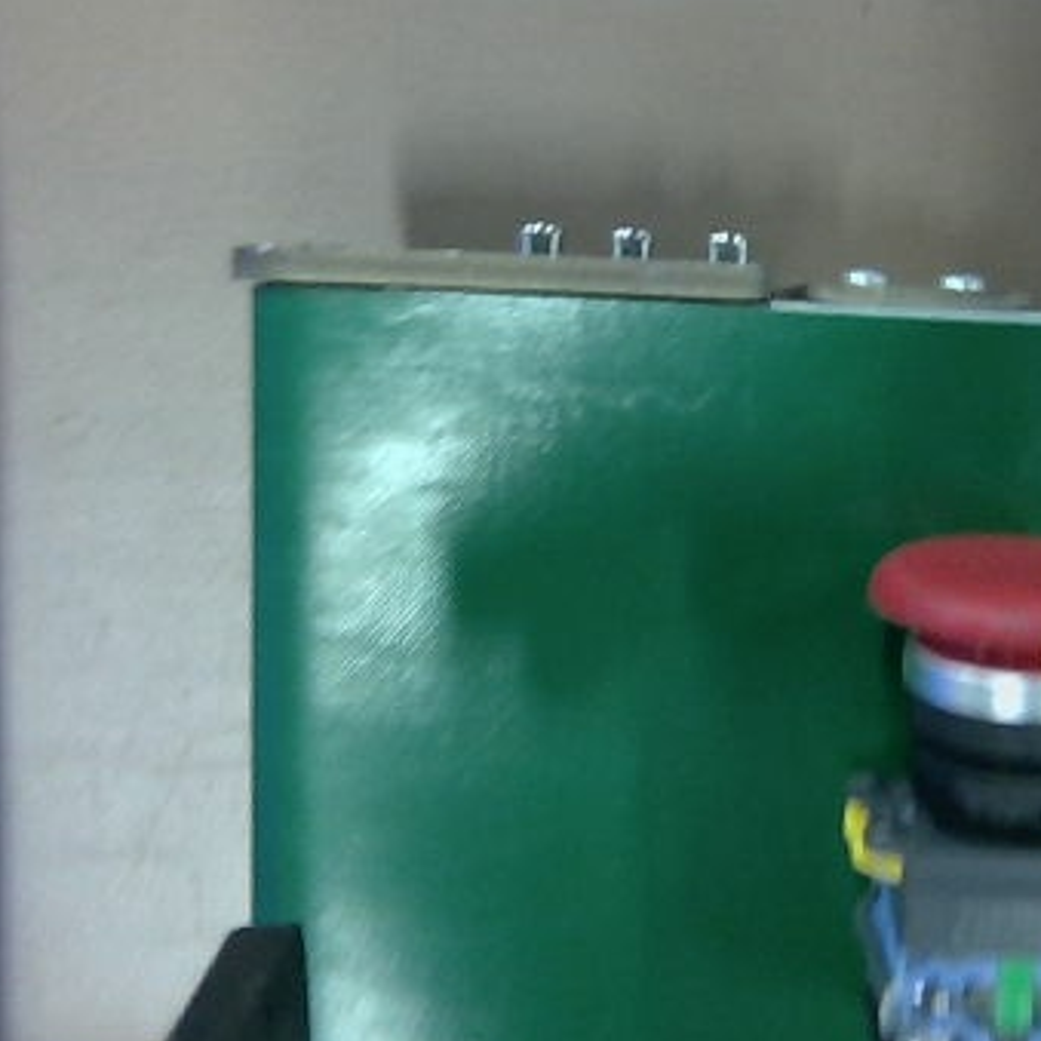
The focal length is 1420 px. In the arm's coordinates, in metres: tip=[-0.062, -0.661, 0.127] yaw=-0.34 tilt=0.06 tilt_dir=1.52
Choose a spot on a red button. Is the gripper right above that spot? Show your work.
Red button: pixel (1014, 603)
Where the gripper would land: (734, 792)
Gap right in the image ≈ 0.040 m
Gap up in the image ≈ 0.031 m
Image right, in the arm's axes = (cos(yaw), sin(yaw)) = (cos(-0.34), sin(-0.34)) = (0.943, -0.333)
Image up, in the arm's axes = (-sin(yaw), cos(yaw)) = (0.333, 0.943)
Move = gap right × image right + gap up × image up = 0.040 × (0.943, -0.333) + 0.031 × (0.333, 0.943) = (0.048, 0.016) m
Target = tip + move = (-0.062, -0.661) + (0.048, 0.016) = (-0.014, -0.645) m
Length of the move = √(0.048² + 0.016²) = 0.051 m
Lined up (within 0.02 m)? 0.051 ≥ 0.02, so no
